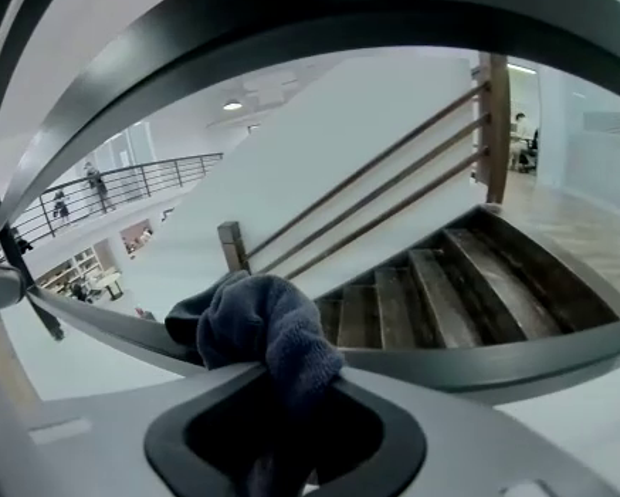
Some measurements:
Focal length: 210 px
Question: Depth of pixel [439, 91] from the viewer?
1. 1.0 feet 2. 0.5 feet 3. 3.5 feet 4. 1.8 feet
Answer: 3

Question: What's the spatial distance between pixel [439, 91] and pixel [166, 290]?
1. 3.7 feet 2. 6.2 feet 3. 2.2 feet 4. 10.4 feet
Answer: 4

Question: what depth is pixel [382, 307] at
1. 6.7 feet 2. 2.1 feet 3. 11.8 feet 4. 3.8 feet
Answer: 4

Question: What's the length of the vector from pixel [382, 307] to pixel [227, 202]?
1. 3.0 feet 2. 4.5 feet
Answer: 2

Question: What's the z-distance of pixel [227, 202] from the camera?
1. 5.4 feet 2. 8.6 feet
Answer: 1

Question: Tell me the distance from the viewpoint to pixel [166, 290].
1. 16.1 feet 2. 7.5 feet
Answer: 2

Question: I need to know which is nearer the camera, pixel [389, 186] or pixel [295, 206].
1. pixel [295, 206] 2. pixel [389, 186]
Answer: 2

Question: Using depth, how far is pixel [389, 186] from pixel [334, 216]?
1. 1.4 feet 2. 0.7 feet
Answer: 1

